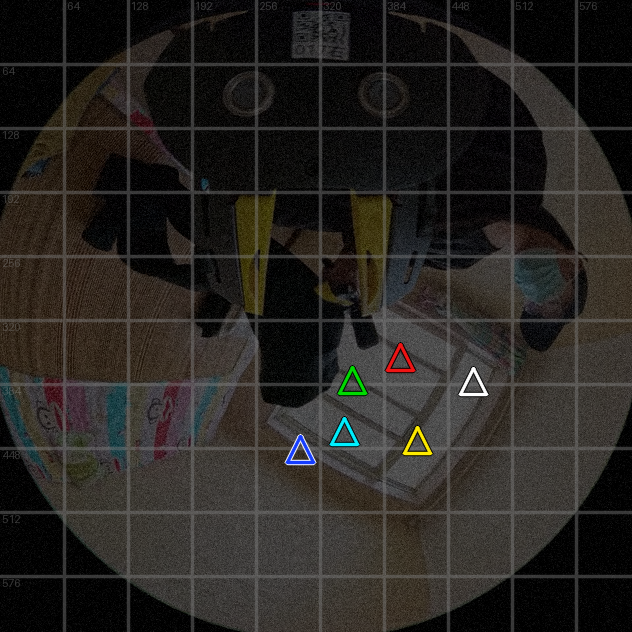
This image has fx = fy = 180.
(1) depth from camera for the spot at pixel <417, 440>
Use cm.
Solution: Roughly 150 cm
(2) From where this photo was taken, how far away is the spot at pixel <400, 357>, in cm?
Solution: Roughly 173 cm
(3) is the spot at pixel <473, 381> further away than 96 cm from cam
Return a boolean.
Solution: True
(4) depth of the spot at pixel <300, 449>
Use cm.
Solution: Roughly 153 cm
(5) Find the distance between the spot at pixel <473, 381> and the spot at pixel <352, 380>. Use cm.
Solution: Roughly 138 cm
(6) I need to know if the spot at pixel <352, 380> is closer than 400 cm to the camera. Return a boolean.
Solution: True
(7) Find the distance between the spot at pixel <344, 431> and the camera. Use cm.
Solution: Roughly 170 cm
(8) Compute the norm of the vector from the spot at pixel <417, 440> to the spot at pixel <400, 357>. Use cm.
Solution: Roughly 96 cm
